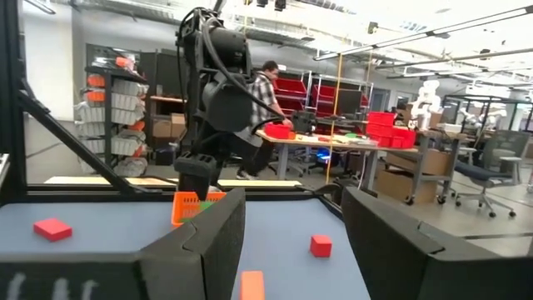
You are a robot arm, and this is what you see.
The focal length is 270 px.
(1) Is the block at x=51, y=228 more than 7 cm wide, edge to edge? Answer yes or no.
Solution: no
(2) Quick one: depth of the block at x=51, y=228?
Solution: 45.7 cm
